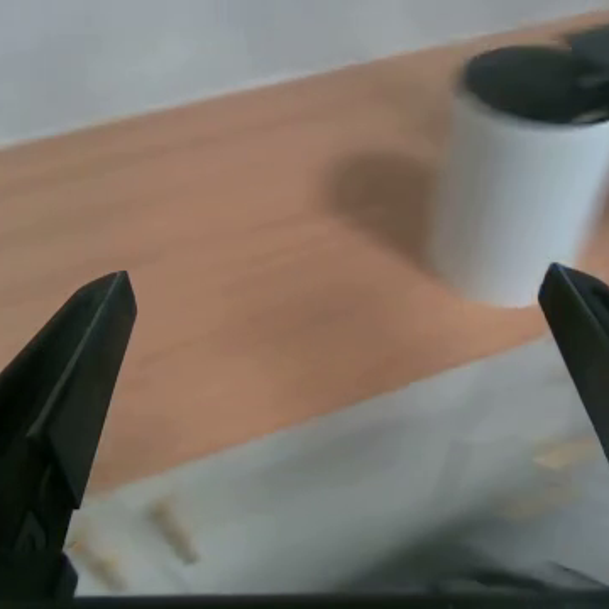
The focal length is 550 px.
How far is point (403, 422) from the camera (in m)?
0.573
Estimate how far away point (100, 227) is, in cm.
64.5
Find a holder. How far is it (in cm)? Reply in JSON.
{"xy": [523, 170], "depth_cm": 41.8}
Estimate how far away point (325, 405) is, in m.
0.467
